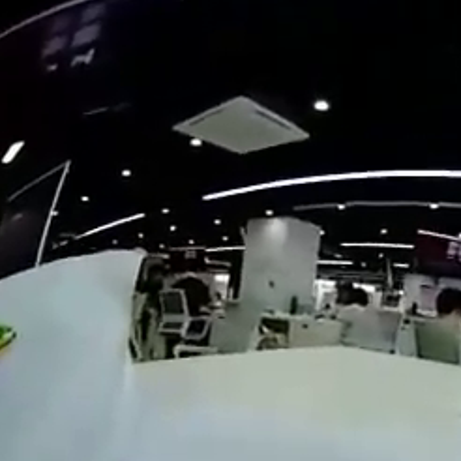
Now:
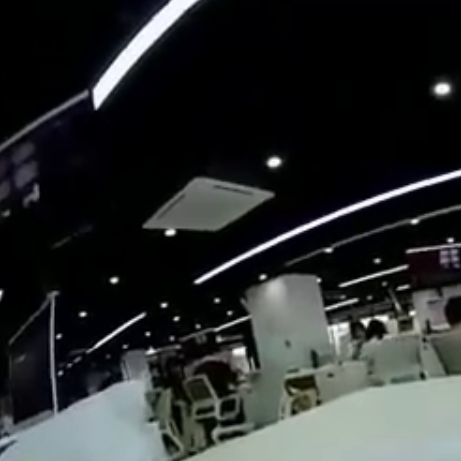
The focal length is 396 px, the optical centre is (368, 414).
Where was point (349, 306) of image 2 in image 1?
[342, 266]
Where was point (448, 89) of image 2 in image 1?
out of view
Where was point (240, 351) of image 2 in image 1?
[223, 278]
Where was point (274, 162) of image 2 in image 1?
[322, 105]
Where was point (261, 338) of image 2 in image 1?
[248, 271]
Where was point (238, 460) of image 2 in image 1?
[206, 377]
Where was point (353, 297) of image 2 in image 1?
[348, 258]
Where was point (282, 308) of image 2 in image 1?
[277, 248]
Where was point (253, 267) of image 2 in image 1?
[264, 200]
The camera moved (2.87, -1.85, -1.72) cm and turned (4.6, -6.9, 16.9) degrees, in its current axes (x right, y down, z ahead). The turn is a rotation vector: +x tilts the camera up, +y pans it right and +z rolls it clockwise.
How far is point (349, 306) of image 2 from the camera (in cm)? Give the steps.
Same point in image 1: (342, 266)
Lens distortion: too large to triangulate
Depth by eye ≈ 539.5 cm
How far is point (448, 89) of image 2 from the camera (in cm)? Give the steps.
Same point in image 1: out of view, so can't triangulate
Depth by eye ≈ 204.5 cm
